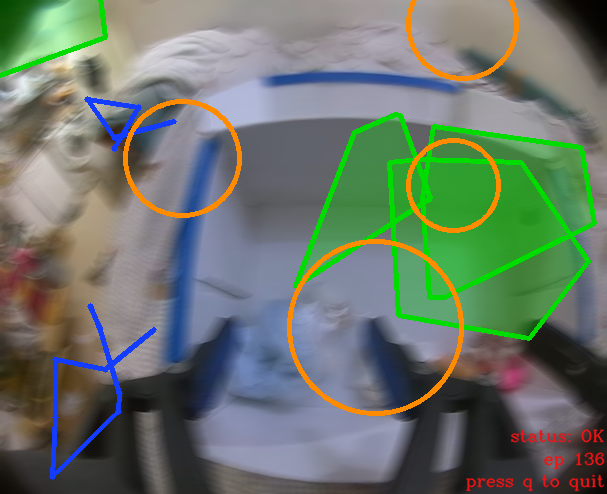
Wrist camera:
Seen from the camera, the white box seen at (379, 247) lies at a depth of 9.3 in.
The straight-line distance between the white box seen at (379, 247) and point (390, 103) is 9.9 in.
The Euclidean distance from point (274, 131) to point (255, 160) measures 1.5 in.
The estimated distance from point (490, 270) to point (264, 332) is 10.1 in.
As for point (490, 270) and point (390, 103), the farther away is point (390, 103).
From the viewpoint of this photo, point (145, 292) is 10.5 in away.
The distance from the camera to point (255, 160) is 7.4 in.
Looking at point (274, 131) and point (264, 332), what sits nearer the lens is point (274, 131).
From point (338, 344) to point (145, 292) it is 10.1 in.
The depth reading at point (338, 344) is 8.4 in.
